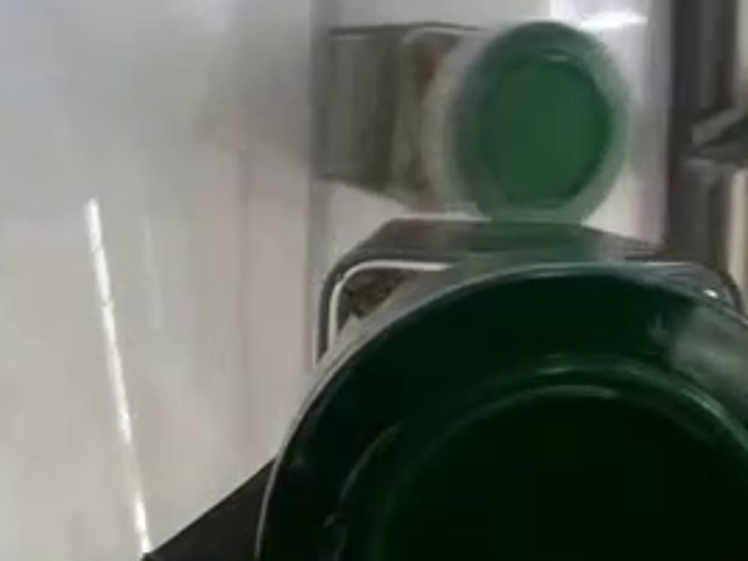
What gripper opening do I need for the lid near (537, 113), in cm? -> 4.1 cm.
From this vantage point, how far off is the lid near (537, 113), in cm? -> 19.4 cm.
